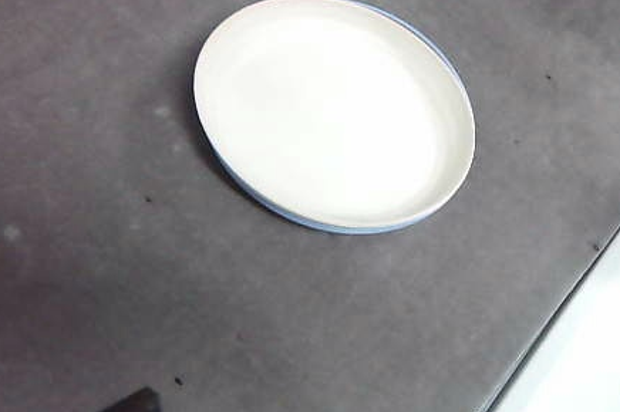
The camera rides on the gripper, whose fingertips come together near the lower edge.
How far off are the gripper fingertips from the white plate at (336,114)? Estimated at 15.2 in.
